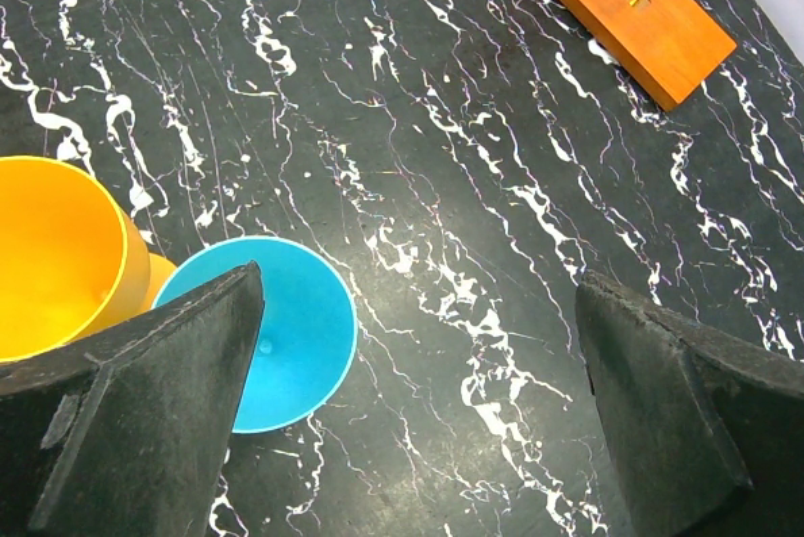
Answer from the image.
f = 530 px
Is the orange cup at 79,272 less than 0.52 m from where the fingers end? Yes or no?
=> yes
